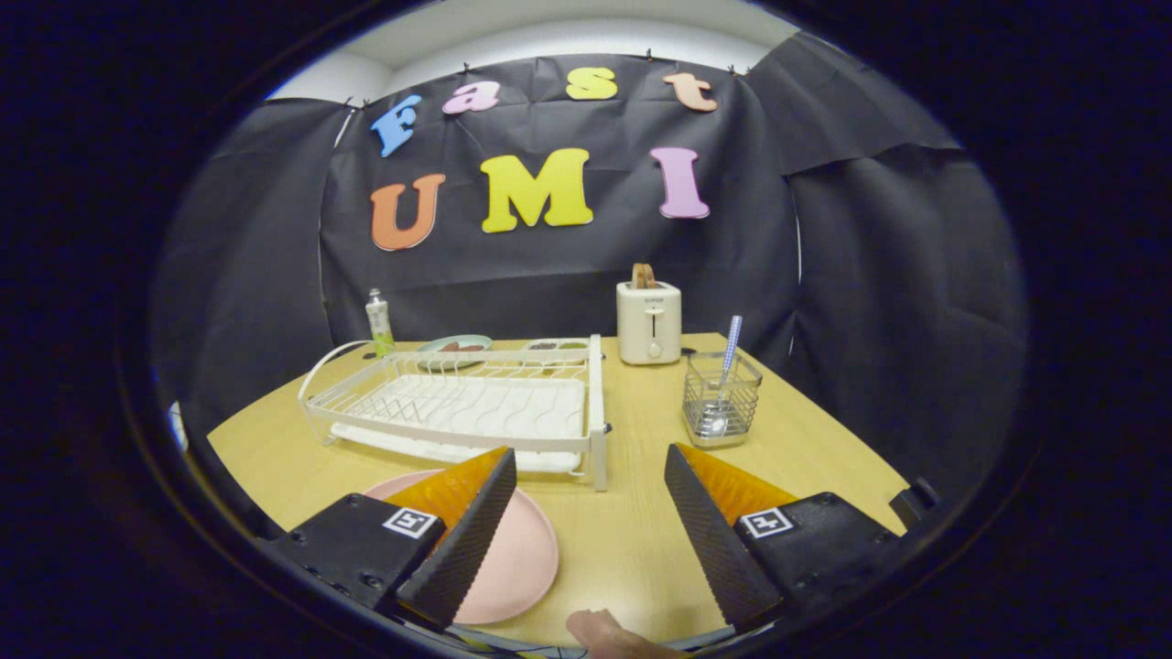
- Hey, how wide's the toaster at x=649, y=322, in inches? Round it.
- 5in
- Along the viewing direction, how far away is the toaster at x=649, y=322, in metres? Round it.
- 0.58m
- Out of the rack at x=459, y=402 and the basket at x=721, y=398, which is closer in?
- the basket
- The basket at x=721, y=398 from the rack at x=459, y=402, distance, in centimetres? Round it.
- 40cm
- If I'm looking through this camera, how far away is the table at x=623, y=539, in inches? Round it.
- 8in
